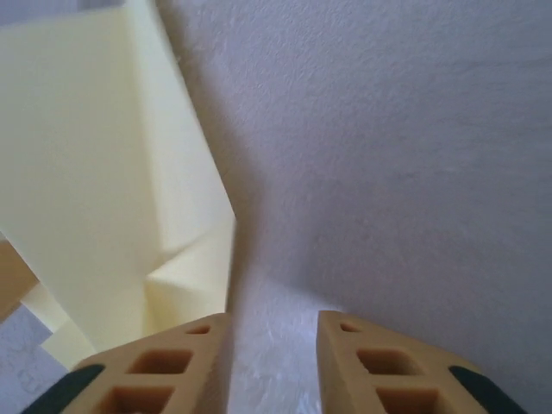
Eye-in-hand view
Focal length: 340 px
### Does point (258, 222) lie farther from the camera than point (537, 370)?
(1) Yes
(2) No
1

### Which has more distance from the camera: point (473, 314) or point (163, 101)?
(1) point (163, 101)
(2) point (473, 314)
1

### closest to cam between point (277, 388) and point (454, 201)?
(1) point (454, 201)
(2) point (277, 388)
1

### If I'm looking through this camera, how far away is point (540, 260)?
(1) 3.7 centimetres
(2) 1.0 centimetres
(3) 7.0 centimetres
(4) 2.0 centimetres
3

